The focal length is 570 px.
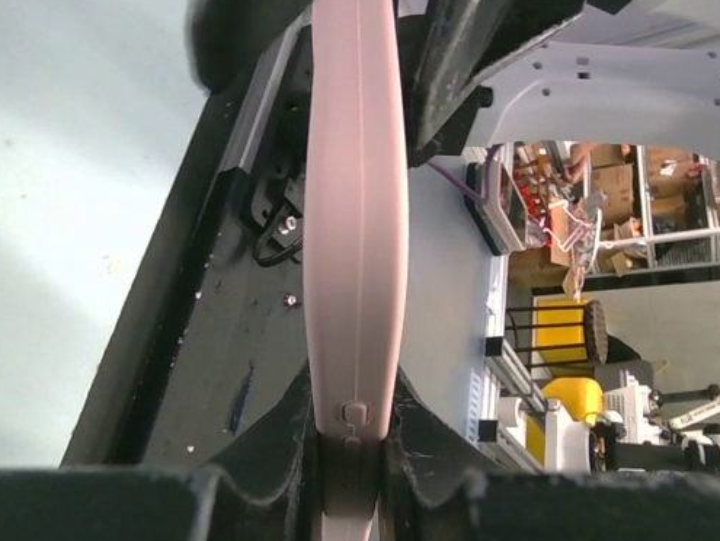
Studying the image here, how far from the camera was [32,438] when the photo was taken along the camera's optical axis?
249 millimetres

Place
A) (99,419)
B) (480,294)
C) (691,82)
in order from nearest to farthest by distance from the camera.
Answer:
(99,419) → (691,82) → (480,294)

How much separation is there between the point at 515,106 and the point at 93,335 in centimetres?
27.9

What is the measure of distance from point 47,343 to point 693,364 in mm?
4785

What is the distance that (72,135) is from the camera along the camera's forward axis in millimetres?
287

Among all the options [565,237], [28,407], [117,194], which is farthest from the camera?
[565,237]

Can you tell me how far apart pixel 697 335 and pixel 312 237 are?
4.731m

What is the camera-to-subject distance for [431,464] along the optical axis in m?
0.077

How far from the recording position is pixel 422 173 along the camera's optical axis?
0.673m

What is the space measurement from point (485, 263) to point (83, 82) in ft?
2.138

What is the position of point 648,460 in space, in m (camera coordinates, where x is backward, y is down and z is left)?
(-1.121, 0.383, -0.581)

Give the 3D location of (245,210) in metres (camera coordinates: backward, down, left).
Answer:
(-0.387, -0.040, 0.078)

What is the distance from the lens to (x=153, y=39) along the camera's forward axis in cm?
34.3

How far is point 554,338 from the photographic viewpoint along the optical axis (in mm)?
3110

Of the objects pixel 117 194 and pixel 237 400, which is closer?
pixel 117 194

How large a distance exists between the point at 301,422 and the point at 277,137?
352 mm

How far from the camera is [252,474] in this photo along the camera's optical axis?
7.3cm

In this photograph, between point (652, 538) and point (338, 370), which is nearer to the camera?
point (652, 538)

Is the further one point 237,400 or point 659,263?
point 659,263

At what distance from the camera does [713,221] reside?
3966 millimetres

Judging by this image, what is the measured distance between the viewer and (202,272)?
352 mm

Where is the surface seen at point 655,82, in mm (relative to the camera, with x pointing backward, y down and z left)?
(-359, -117, -184)

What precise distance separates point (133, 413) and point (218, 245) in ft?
0.387
